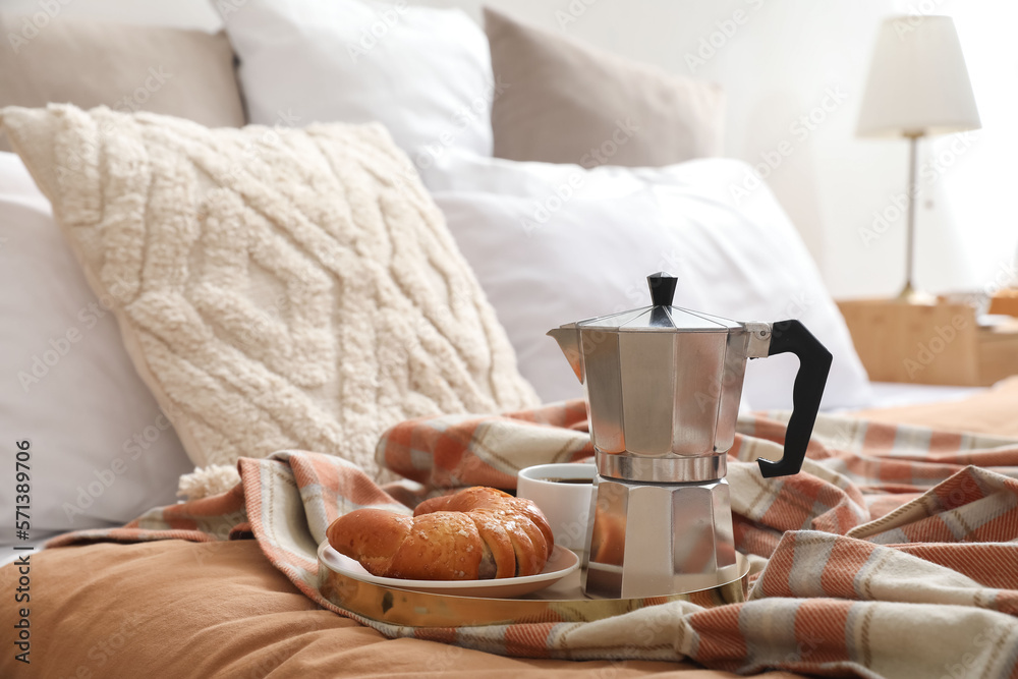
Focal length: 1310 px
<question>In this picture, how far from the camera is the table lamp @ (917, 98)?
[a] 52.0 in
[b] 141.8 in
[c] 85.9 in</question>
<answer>[c] 85.9 in</answer>
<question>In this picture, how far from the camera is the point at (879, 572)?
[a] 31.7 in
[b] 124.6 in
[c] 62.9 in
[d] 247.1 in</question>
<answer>[a] 31.7 in</answer>
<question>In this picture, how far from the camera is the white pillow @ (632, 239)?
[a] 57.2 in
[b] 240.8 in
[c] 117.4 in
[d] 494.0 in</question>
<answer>[a] 57.2 in</answer>
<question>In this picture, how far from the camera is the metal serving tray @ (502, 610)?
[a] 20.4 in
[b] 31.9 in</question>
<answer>[b] 31.9 in</answer>
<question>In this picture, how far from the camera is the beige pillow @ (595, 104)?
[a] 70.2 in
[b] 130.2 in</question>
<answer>[a] 70.2 in</answer>
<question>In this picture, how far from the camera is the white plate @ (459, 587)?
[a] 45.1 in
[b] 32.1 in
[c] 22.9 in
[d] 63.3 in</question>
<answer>[b] 32.1 in</answer>
